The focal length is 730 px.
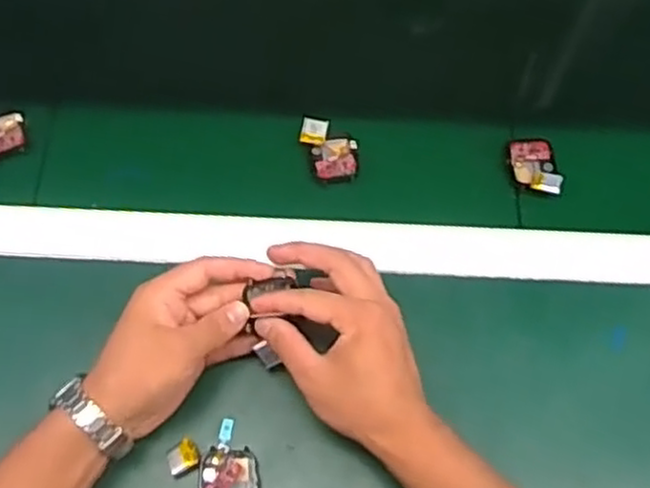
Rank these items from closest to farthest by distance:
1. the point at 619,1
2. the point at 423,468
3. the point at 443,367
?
the point at 423,468 < the point at 443,367 < the point at 619,1

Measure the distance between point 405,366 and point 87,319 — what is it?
0.257 meters

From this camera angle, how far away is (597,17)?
2.930ft

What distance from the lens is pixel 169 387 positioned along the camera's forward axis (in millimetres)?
445

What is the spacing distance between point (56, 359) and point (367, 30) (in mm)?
769

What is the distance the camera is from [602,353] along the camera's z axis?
52.9 centimetres

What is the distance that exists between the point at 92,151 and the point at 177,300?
18.8 centimetres

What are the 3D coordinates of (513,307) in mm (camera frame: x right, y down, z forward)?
(139, 47, 537)

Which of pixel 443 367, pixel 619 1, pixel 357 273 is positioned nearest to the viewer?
pixel 357 273

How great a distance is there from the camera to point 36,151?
0.585m

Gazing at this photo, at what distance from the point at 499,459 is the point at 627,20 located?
0.580 m

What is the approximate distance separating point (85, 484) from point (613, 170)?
60.7 cm

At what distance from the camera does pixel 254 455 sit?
48.3 centimetres

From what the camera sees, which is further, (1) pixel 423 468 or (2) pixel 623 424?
(2) pixel 623 424

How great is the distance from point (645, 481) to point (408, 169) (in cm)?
27.8

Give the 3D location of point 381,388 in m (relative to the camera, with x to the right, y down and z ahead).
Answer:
(0.033, 0.086, 0.429)

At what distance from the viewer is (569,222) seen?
2.601 feet

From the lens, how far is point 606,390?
517 millimetres

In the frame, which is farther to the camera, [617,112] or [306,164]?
[617,112]

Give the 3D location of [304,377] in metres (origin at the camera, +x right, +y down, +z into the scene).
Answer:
(-0.012, 0.082, 0.441)

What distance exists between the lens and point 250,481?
46.8 centimetres

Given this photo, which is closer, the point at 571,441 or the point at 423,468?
the point at 423,468

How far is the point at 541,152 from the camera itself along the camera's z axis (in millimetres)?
585
